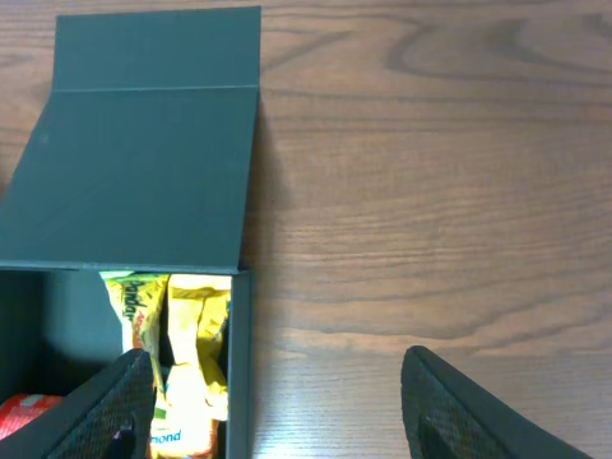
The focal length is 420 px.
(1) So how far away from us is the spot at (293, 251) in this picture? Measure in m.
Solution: 0.363 metres
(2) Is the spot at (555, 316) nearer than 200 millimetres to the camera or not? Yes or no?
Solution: no
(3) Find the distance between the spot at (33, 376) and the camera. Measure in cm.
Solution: 34.9 centimetres
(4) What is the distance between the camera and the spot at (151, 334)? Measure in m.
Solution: 0.326 metres
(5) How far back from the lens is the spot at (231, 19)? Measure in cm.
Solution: 37.7 centimetres
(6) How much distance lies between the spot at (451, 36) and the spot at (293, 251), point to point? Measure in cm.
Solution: 23.6 centimetres
